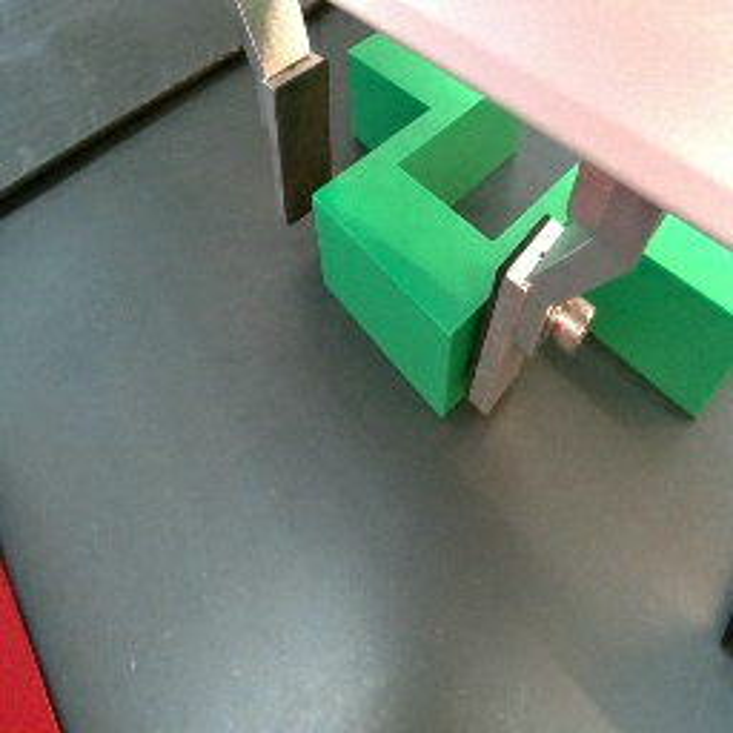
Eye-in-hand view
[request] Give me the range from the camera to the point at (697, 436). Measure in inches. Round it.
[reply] About 5 inches
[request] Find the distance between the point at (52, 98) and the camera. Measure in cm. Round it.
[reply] About 20 centimeters
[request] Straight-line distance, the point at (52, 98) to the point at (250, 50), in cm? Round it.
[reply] About 12 centimeters
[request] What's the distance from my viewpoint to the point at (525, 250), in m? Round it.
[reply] About 0.11 meters
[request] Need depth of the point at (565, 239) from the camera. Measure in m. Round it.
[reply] About 0.11 meters
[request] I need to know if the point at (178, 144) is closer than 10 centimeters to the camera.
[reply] No
